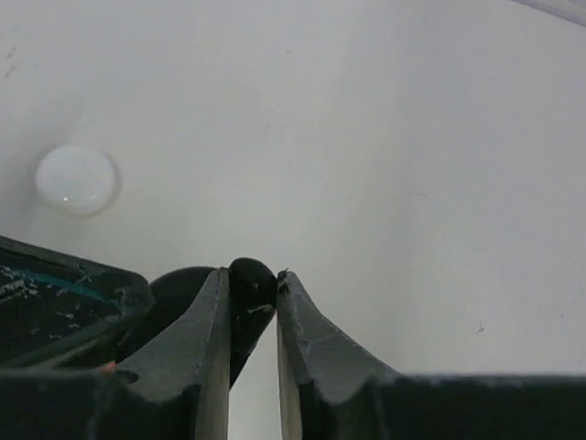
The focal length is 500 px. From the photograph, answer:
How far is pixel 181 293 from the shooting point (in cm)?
14.7

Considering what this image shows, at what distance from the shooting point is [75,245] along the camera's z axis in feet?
1.03

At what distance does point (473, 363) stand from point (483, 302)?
0.150ft

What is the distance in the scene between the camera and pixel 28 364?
123mm

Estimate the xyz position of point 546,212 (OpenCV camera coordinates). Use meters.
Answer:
(0.205, -0.006, 0.418)

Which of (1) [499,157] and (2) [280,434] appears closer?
(2) [280,434]

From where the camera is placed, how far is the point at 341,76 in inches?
16.45

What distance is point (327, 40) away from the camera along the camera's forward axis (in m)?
0.43

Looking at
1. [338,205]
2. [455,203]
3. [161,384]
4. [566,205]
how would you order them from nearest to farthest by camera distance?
[161,384]
[338,205]
[455,203]
[566,205]

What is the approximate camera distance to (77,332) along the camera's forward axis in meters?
0.13

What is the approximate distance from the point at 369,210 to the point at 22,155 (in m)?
0.25

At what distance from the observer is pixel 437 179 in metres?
0.40

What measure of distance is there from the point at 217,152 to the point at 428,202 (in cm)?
16.6

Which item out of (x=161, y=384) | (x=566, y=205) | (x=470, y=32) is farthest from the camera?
(x=470, y=32)

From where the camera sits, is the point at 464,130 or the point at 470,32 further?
the point at 470,32

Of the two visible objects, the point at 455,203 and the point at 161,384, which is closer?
the point at 161,384

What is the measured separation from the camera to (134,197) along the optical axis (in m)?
0.34

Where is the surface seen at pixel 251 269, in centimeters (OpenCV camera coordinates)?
(-1.2, 1.4, 14.0)

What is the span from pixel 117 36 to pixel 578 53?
430 mm

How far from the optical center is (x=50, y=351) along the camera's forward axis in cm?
12.6

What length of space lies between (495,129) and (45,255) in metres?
0.40

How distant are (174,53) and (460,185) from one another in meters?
0.25

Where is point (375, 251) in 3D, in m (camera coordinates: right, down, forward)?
(0.059, 0.023, 0.367)
